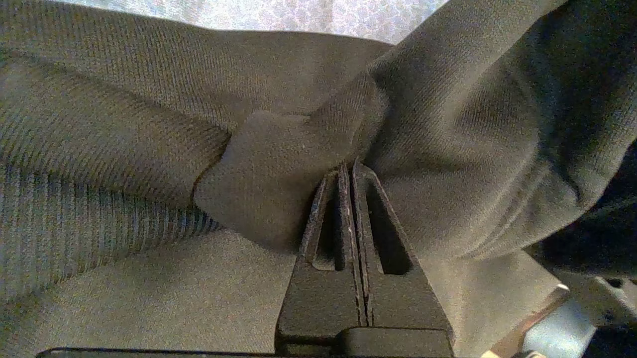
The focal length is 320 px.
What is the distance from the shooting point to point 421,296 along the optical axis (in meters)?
0.07

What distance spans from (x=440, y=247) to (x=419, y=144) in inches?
1.75

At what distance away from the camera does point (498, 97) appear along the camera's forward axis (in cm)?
15.4

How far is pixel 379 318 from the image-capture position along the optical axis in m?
0.07

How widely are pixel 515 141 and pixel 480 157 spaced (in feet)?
0.08

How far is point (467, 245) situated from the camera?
15.2cm

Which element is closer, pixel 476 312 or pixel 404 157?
pixel 404 157

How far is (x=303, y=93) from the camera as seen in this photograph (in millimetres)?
134

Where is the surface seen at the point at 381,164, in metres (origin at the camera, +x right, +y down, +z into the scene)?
(0.026, -0.008, 0.133)

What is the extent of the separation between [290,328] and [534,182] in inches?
6.24

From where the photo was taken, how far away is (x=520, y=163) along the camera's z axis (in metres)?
0.15

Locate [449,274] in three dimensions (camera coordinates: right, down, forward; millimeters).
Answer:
(71, 50, 176)

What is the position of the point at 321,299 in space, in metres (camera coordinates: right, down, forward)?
(0.001, 0.026, 0.072)

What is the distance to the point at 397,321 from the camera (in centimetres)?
6.8

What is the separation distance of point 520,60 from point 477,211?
81 millimetres

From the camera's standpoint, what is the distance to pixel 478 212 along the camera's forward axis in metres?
0.14

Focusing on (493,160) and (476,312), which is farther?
(476,312)

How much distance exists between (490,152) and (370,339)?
11.7 cm

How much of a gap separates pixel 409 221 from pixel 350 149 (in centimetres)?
3.7

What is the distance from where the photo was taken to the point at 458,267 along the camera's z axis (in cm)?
18.1
